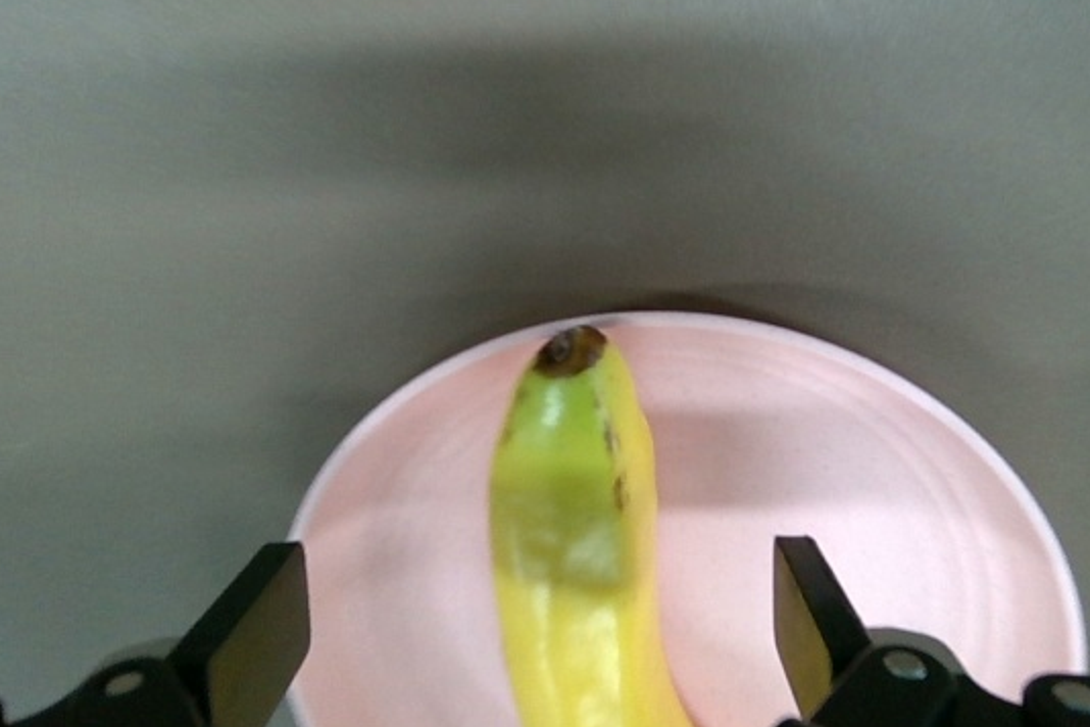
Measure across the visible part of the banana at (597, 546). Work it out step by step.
True size ≈ 3.8 cm
Edges: (493, 565), (656, 536)
Size in the image = √((656 − 493)² + (565 − 536)²) = 166 px
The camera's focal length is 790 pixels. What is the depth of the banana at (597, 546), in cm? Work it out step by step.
Distance = focal length × true size / size in the image = 790 × 3.8 / 166 = 18.1 cm
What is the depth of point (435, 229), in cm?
19.7
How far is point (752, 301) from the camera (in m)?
0.195
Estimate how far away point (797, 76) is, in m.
0.177
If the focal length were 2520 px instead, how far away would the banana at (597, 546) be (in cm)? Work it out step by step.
Distance = focal length × true size / size in the image = 2520 × 3.8 / 166 = 57.7 cm
